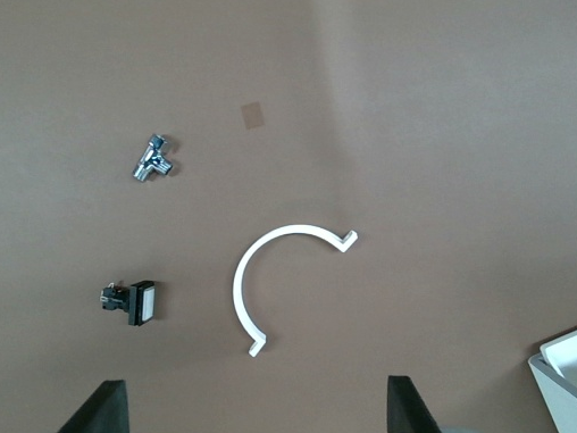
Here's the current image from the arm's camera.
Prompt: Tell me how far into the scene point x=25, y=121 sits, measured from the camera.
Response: Maybe 0.545 metres.

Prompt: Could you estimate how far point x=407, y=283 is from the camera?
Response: Its depth is about 0.556 metres.

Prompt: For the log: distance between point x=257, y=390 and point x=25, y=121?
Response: It's about 0.449 metres.

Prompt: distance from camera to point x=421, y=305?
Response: 0.558 metres from the camera.

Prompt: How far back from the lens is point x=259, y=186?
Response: Point x=259, y=186 sits about 0.549 metres away.

